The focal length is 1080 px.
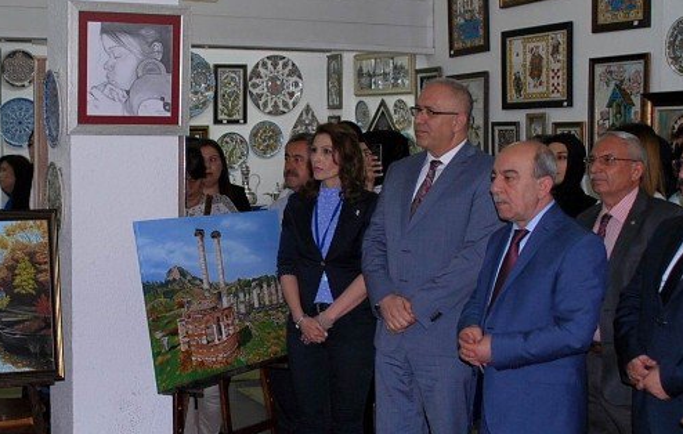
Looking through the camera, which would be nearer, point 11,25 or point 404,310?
point 404,310

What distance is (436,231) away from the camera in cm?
392

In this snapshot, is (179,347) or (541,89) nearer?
(179,347)

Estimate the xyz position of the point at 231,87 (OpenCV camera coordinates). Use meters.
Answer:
(-0.99, -1.16, 9.61)

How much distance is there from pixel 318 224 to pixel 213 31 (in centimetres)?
436

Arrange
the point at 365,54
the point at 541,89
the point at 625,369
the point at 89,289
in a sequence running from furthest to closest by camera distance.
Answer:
the point at 365,54, the point at 541,89, the point at 89,289, the point at 625,369

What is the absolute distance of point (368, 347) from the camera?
14.1 feet

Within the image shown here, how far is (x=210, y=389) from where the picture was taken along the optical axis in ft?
20.0

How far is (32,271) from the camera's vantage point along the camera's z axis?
423 centimetres

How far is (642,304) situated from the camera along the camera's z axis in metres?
3.53

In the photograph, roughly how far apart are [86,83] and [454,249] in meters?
1.61

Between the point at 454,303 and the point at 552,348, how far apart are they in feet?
2.04

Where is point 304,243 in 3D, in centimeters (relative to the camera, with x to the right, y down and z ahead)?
(-15, 11, 435)

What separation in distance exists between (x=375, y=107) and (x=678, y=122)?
3.49m

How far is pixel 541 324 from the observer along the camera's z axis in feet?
11.1

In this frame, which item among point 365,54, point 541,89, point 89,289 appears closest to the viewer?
point 89,289

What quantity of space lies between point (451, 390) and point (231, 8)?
522cm

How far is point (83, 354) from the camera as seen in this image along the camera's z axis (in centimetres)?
432

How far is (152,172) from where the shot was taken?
4.42 meters

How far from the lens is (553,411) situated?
335 centimetres

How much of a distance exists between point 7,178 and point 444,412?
397 centimetres

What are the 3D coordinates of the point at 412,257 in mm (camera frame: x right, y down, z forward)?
(254, 148, 3943)

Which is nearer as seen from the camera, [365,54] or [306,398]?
[306,398]
